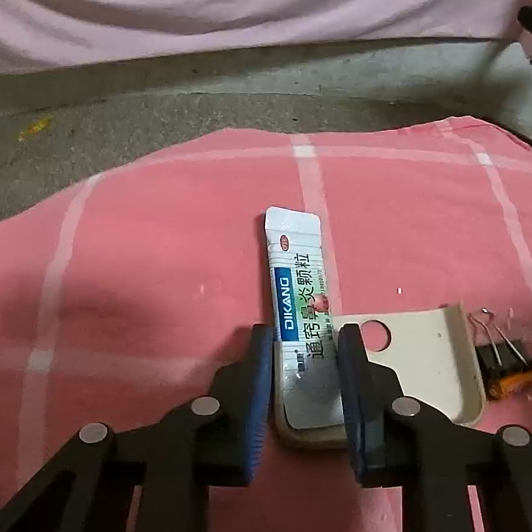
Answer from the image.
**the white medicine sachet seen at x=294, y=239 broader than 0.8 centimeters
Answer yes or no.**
yes

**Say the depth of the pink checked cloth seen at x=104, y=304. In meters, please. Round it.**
0.11 meters

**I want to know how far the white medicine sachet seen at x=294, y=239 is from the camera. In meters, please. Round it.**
0.13 meters

